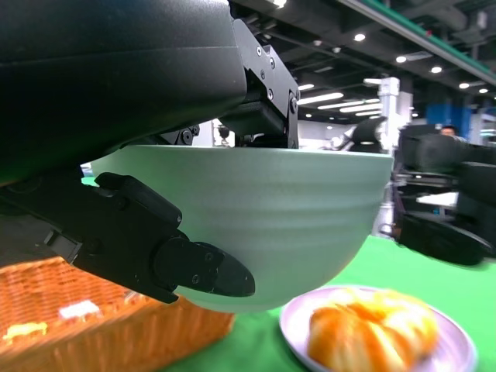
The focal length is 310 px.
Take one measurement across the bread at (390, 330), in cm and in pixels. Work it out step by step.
Real size ≈ 13.0 cm
Edge pixels: (310, 330), (437, 330)
Apparent size = 437 − 310 = 127 px
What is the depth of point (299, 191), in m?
0.109
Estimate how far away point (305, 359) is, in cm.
29.1
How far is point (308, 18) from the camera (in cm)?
428.3
